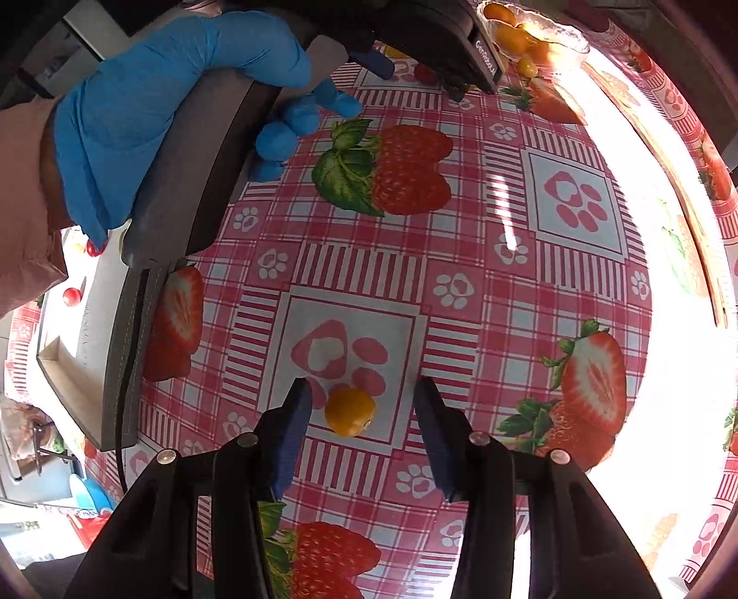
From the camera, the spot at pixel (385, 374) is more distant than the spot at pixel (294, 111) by 2 inches.
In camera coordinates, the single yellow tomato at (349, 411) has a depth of 4 inches.
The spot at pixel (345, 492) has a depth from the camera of 5 inches.
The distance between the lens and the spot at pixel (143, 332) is 6 inches.
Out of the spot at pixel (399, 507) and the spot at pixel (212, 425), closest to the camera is the spot at pixel (399, 507).
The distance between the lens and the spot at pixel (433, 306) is 5 inches.
